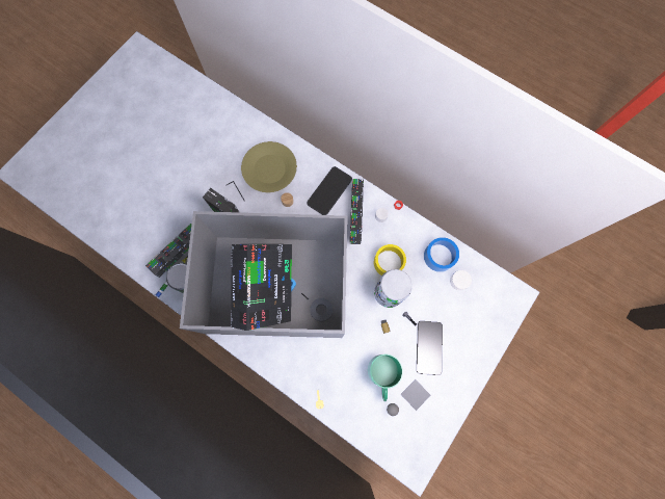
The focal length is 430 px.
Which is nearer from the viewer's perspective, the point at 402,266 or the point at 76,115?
the point at 402,266

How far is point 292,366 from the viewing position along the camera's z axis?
4.005ft

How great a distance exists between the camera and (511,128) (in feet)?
3.497

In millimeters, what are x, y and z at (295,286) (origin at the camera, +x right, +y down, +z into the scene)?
(-111, 111, 1276)

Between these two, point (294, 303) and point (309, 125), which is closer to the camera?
point (294, 303)

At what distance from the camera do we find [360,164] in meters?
1.785

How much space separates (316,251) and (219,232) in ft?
0.960

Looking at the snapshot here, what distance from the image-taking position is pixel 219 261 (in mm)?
1294

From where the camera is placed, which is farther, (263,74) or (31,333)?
(263,74)

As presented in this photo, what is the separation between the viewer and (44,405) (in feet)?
2.126

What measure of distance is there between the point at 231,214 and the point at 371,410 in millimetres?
661

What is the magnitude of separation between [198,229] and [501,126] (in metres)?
0.827

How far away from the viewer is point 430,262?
1255 mm

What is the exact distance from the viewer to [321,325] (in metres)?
1.247

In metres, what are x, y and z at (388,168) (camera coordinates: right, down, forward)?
(0.217, -0.314, 1.661)

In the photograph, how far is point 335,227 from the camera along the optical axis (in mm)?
1176

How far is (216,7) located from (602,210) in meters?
1.349
